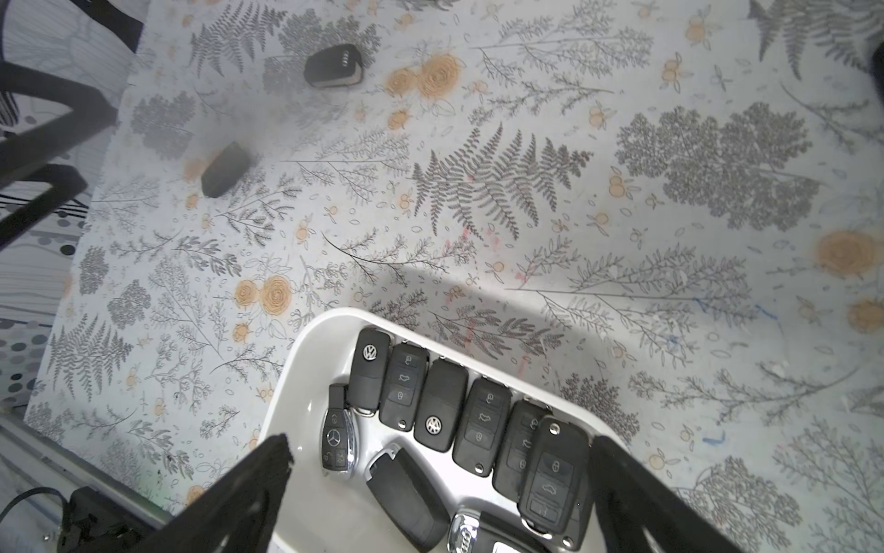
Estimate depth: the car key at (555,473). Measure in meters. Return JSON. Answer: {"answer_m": 0.203}
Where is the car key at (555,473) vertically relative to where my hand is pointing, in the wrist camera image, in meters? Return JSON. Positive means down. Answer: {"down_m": 0.111}
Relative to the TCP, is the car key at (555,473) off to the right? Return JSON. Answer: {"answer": true}
